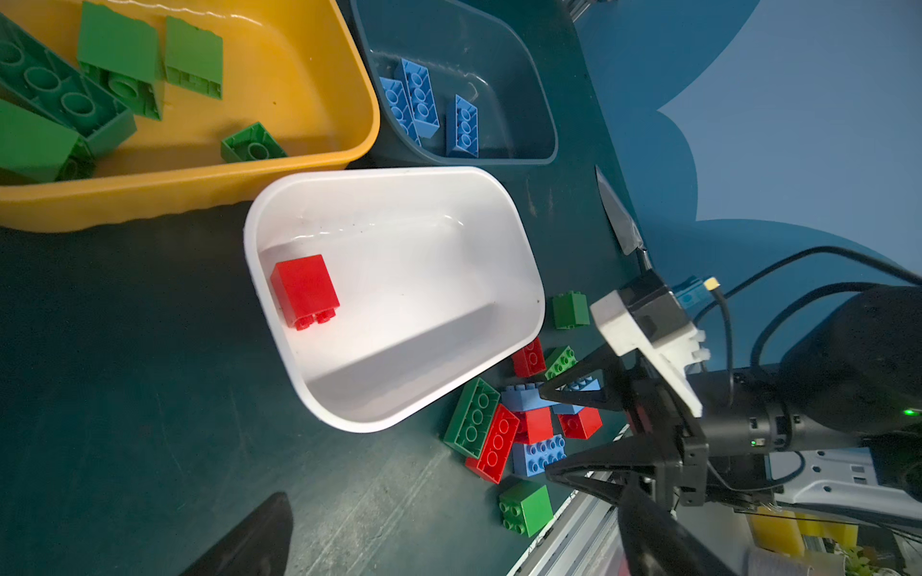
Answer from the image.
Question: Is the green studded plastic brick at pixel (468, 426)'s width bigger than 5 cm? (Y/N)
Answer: N

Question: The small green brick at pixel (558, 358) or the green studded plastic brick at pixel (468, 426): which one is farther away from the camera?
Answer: the small green brick

